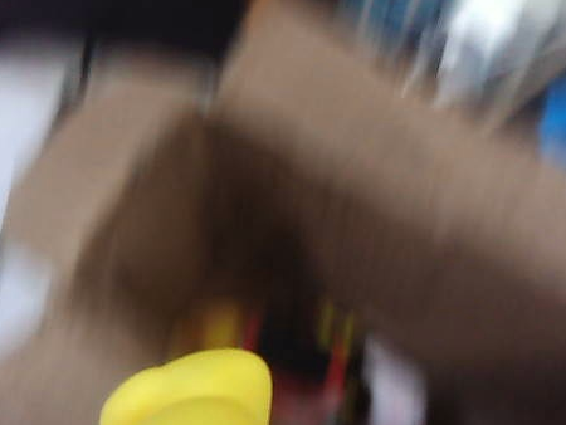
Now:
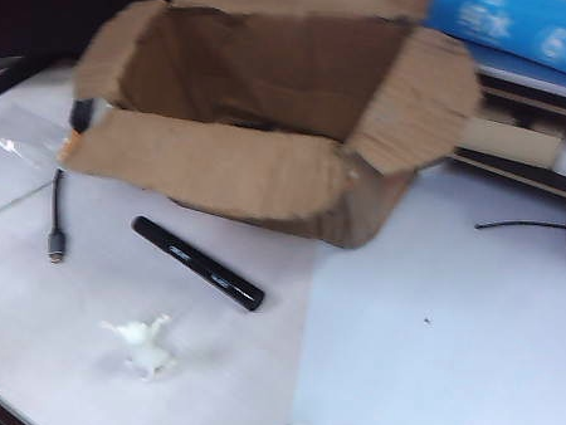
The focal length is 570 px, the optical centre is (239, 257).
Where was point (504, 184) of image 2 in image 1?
out of view
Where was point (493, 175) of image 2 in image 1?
out of view
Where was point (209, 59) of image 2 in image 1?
[252, 193]
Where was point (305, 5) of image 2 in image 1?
[452, 201]
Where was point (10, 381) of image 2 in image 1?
out of view
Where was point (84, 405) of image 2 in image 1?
out of view
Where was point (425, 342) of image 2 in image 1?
out of view
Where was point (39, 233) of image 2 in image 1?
out of view
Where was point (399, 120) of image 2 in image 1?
out of view
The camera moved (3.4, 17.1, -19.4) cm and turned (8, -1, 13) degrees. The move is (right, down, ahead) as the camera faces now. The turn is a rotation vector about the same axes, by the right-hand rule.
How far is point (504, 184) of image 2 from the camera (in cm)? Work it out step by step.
In image 1: out of view, so can't triangulate
Depth ≈ 50.4 cm
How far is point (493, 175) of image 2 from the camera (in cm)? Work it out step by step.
In image 1: out of view, so can't triangulate
Depth ≈ 51.3 cm
